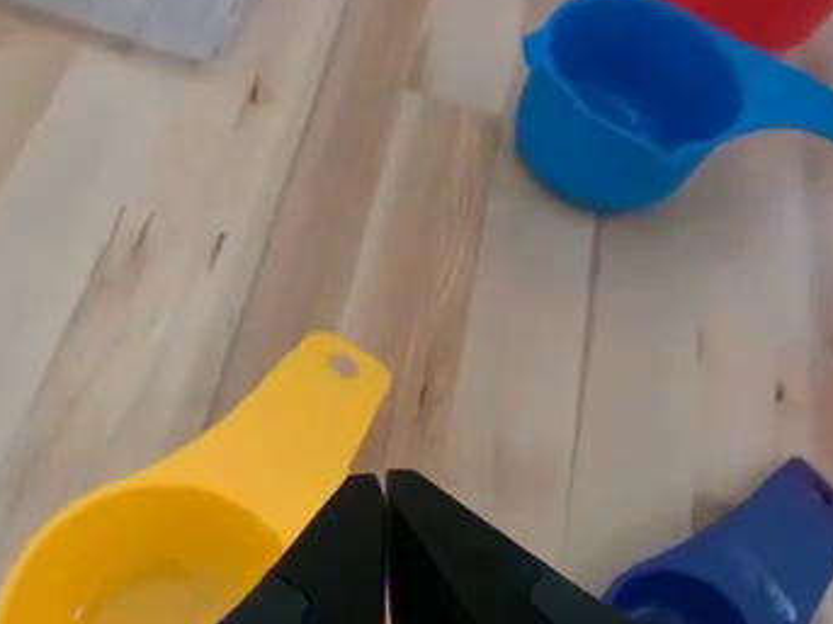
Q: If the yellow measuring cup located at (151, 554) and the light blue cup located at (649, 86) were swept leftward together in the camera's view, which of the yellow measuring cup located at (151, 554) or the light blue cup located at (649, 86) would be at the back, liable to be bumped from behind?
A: the light blue cup
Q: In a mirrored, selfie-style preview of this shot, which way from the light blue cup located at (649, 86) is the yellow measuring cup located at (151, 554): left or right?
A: right
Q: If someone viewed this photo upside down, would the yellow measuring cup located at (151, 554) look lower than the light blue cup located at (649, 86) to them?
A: no
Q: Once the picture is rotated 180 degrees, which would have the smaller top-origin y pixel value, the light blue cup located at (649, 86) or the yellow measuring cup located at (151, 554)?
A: the yellow measuring cup
